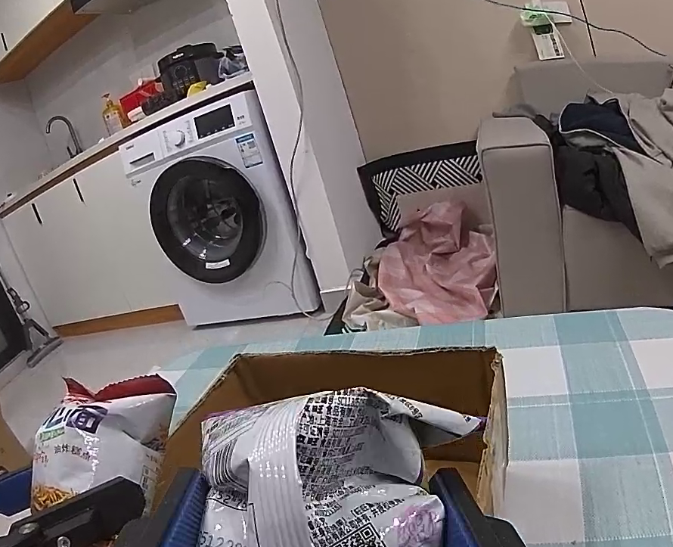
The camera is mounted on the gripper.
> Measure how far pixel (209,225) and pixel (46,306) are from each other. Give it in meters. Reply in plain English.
The direct distance between pixel (209,225) and pixel (46,306) works out to 1.43 m.
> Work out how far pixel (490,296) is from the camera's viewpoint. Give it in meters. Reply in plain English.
From the viewpoint of this photo, pixel (490,296) is 1.39 m away.
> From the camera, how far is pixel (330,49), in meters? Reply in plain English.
In camera coordinates, pixel (330,49) has a depth of 1.80 m.
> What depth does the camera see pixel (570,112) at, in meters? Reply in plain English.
The camera is separated from pixel (570,112) by 1.31 m.
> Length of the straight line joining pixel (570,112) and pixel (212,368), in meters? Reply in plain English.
The estimated distance from pixel (212,368) to pixel (570,112) is 1.35 m.
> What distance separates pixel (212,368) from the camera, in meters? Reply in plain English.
In camera coordinates, pixel (212,368) has a depth of 0.56 m.
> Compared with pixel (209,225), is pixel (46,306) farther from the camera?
yes
